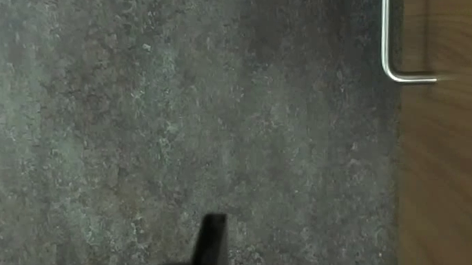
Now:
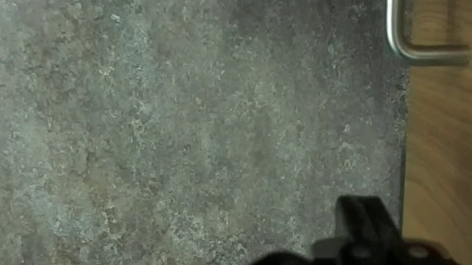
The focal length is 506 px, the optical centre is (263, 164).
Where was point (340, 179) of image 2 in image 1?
[349, 193]
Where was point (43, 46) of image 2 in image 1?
[82, 72]
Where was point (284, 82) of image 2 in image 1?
[297, 103]
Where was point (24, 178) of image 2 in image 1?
[61, 191]
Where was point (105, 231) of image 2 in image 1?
[133, 241]
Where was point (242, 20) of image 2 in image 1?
[260, 49]
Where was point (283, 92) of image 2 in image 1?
[296, 113]
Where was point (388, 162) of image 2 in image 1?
[393, 177]
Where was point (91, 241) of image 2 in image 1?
[120, 250]
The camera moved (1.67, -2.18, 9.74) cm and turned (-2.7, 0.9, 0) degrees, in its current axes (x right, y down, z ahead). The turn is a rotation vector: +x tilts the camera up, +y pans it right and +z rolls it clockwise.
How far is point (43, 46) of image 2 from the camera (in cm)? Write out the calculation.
In image 1: (82, 72)
Lens distortion: small
Corrected for the turn = (82, 72) rotated by (2.7, -0.9, 0) degrees = (71, 47)
Shift in x = 71 - 43 = 28 px
Pixels from centre = 71 - 263 = -192 px
Depth = (focal length * move right - pixels from centre * move ahead) / shift = (506 * 1.67 - (-192) * 9.74) / 28 = (845.02 - (-1870.08)) / 28 = 2715.1 / 28 = 97.0 cm
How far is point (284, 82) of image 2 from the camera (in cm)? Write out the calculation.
In image 1: (297, 103)
Lens distortion: small
Corrected for the turn = (297, 103) rotated by (2.7, -0.9, 0) degrees = (289, 79)
Shift in x = 289 - 284 = 5 px, too small to triangulate
Depth: about 97.8 cm
